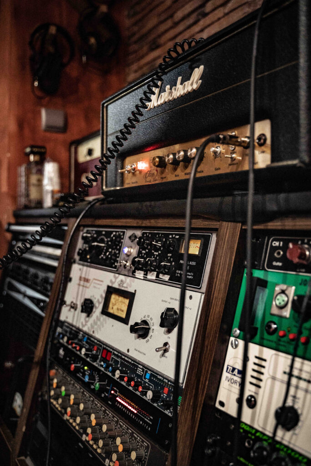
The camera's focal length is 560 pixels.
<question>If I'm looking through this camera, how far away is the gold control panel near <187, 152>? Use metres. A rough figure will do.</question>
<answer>0.90m</answer>
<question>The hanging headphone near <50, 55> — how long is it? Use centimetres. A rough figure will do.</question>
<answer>22cm</answer>
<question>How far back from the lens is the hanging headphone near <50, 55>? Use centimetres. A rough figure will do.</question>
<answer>178cm</answer>
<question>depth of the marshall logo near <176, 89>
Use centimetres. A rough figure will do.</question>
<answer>92cm</answer>
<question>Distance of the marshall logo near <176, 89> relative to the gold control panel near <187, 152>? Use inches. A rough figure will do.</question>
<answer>4in</answer>
